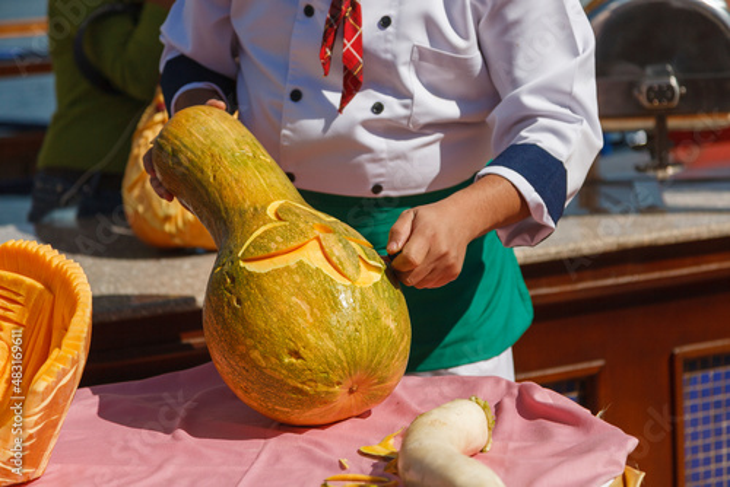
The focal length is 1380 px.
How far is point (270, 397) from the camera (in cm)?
168.7
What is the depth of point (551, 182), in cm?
178.0
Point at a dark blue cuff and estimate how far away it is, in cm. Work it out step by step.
Position in the image: (539, 174)
Edges: (510, 146), (564, 200)
Size in the image = sqrt((564 - 510)^2 + (200 - 146)^2) = 76 px
Actual size: about 9.8 cm
Depth = focal length * actual size / size in the image = 1380 * 9.8 / 76 = 177.9 cm
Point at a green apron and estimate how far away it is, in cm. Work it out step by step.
Position in the image: (456, 304)
Edges: (301, 193), (511, 344)
Size in the image = sqrt((511 - 301)^2 + (344 - 193)^2) = 259 px
Actual size: about 38.1 cm
Depth = focal length * actual size / size in the image = 1380 * 38.1 / 259 = 203.0 cm
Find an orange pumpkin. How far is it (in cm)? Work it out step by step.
Position in the image: (282, 282)
Edges: (183, 113), (361, 410)
Size in the image = sqrt((361 - 183)^2 + (410 - 113)^2) = 346 px
Actual size: about 42.7 cm
Depth = focal length * actual size / size in the image = 1380 * 42.7 / 346 = 170.3 cm
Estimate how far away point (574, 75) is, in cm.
181.6
